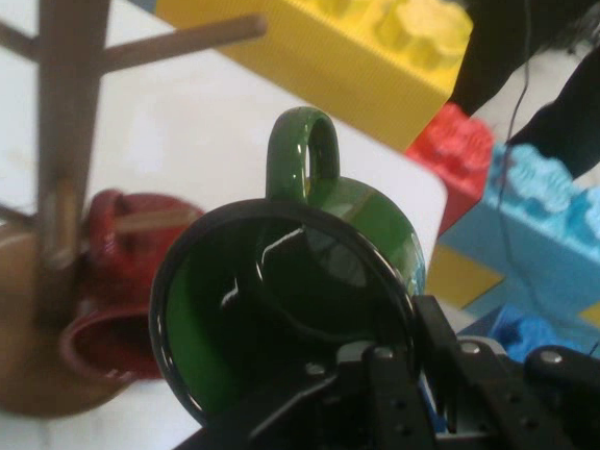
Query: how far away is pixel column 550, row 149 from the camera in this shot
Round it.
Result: Around 1.17m.
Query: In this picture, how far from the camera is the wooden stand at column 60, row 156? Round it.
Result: Around 0.27m.
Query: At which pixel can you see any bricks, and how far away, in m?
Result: column 373, row 42, 0.91m
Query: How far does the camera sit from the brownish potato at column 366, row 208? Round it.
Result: I don't see any brownish potato in this image.
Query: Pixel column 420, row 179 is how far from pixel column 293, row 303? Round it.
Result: About 0.44m.
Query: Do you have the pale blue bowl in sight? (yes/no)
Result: no
